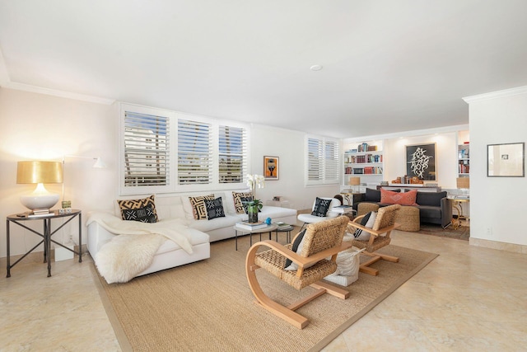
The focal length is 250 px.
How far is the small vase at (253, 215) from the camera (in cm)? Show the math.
Opposite edges: (252, 205), (253, 223)
Real span ~ 30.4 cm
Apparent span = sqrt((253 - 252)**2 + (223 - 205)**2) = 18 px
Distance from the camera = focal length * real span / apparent span = 250 * 30.4 / 18 = 422.2 cm
